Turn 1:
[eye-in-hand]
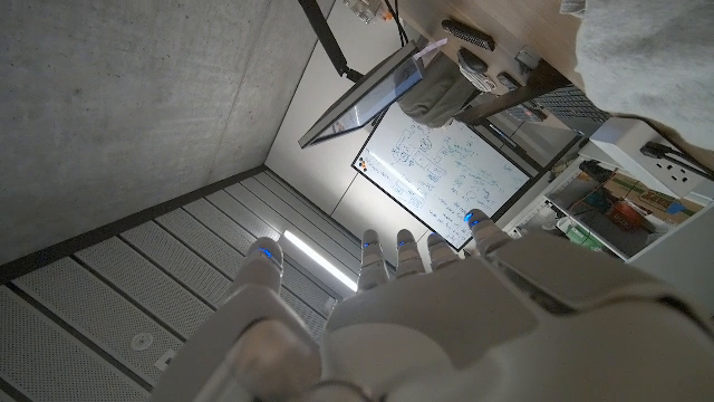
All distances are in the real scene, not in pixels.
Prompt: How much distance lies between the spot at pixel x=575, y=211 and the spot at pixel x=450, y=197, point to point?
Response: around 0.90 meters

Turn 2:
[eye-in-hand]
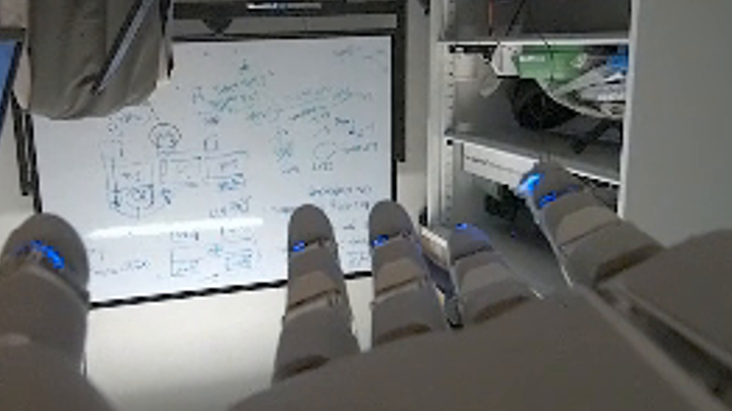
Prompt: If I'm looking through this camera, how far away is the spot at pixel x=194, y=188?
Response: around 1.95 meters

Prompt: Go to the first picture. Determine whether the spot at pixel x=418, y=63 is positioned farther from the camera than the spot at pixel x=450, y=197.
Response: nope

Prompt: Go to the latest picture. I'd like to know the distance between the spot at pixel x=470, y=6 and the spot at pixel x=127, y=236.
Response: around 1.39 meters

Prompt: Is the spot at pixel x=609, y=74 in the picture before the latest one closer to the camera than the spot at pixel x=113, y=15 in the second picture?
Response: yep

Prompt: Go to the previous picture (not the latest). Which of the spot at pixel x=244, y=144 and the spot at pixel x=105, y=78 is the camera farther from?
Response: the spot at pixel x=244, y=144

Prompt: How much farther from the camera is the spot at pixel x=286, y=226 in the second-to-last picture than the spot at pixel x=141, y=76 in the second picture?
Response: 0.76 meters

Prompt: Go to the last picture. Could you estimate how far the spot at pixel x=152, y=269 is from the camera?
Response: around 1.98 meters

